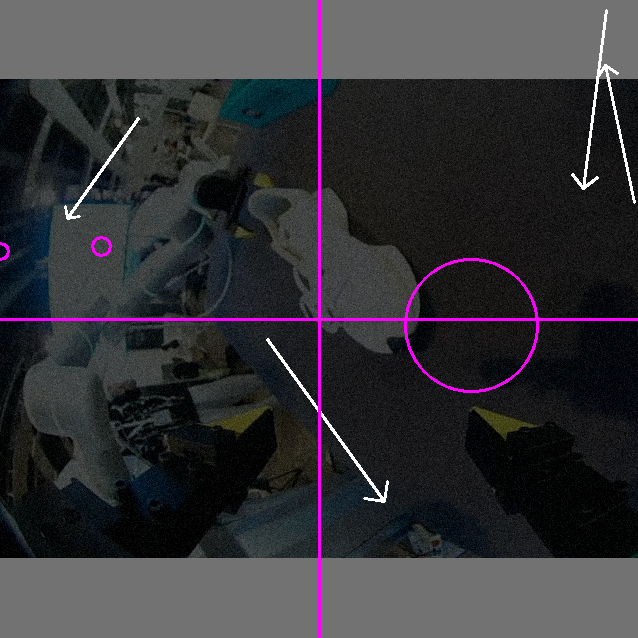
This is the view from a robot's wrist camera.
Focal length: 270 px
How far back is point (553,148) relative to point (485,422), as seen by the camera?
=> 6.0 cm
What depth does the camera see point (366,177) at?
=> 33.6 cm
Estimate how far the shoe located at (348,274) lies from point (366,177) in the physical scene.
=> 17.1 cm
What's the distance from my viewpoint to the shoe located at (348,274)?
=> 26.7 cm
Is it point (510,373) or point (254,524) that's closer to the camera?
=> point (510,373)
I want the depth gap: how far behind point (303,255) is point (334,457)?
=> 77.2 cm
